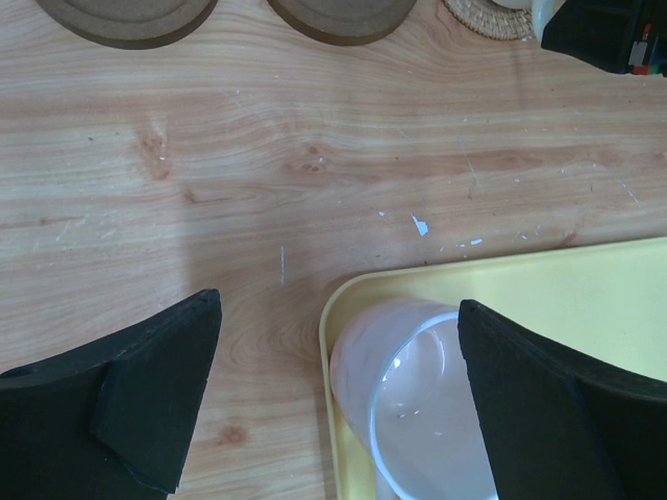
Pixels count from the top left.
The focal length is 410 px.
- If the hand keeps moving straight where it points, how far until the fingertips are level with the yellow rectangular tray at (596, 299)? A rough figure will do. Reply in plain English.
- About 87 millimeters.
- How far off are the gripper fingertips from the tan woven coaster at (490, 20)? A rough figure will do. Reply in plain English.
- The gap is 242 millimeters.
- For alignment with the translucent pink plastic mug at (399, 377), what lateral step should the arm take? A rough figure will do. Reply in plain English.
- I'd say 37 millimeters right.
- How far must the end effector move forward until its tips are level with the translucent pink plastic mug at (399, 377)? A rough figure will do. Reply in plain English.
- 23 millimeters or so.
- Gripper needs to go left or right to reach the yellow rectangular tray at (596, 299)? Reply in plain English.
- Right!
